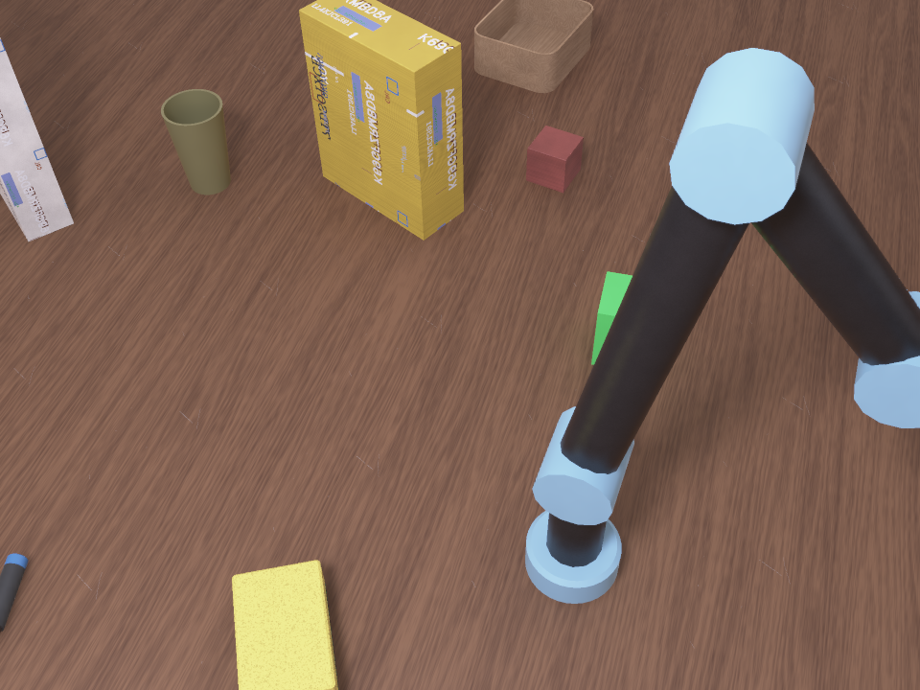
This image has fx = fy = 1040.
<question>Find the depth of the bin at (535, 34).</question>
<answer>Estimated at 55.5 inches.</answer>
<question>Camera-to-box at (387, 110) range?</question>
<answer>41.4 inches or so.</answer>
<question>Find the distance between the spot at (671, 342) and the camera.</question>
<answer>The depth is 24.3 inches.</answer>
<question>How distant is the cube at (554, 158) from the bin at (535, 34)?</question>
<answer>About 12.6 inches.</answer>
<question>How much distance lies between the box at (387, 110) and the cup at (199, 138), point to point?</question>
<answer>roughly 9.0 inches</answer>
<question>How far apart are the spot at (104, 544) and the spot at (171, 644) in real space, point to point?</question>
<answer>Best guess: 4.7 inches.</answer>
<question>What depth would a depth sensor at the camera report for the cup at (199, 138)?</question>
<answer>Estimated at 44.8 inches.</answer>
